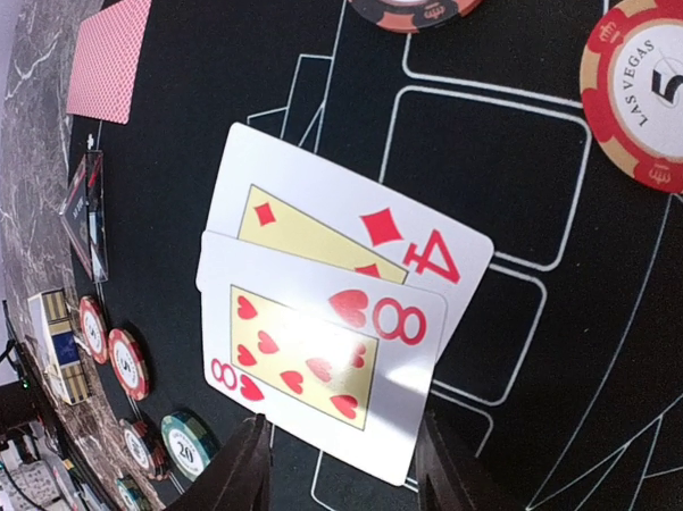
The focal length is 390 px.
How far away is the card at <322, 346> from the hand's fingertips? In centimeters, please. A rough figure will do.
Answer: Around 3 centimeters to the card at <322, 346>.
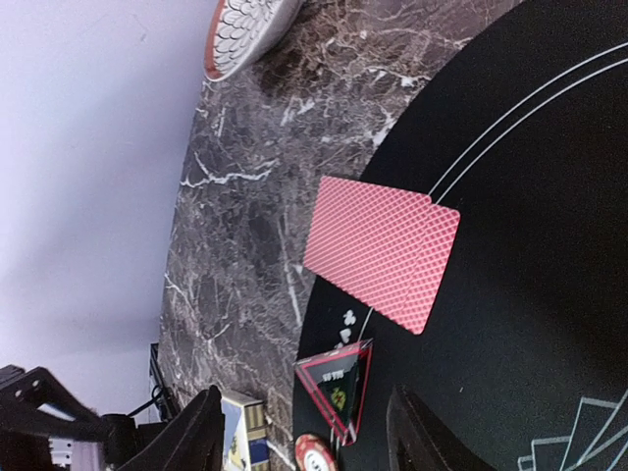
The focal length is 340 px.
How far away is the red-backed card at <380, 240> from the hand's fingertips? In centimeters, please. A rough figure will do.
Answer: Around 11 centimeters to the red-backed card at <380, 240>.
